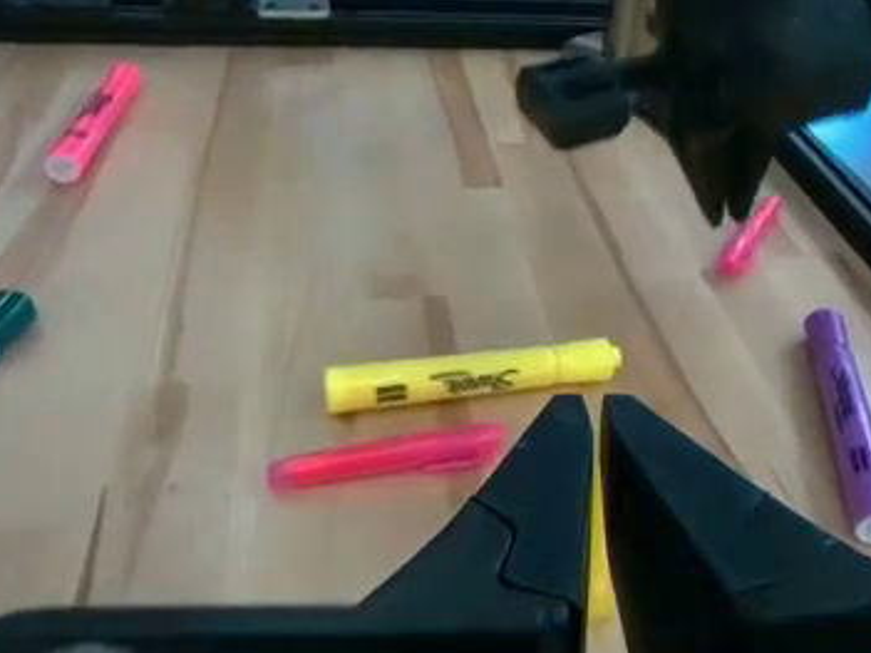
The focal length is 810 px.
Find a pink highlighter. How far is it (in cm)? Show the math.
Pixel: (445, 450)
Edge pixels: (268, 480), (503, 441)
Apparent size = sqrt((503 - 268)**2 + (480 - 441)**2) = 238 px
True size ~ 8.5 cm
Distance = focal length * true size / apparent size = 810 * 8.5 / 238 = 28.9 cm
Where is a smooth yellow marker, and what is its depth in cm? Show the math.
Pixel: (413, 381)
Edge pixels: (325, 391), (620, 356)
Apparent size = sqrt((620 - 325)**2 + (391 - 356)**2) = 297 px
True size ~ 12.0 cm
Distance = focal length * true size / apparent size = 810 * 12.0 / 297 = 32.7 cm
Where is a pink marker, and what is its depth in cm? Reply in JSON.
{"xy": [80, 142], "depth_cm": 43.0}
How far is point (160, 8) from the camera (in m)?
0.568
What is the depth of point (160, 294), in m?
0.360
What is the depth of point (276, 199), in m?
0.430
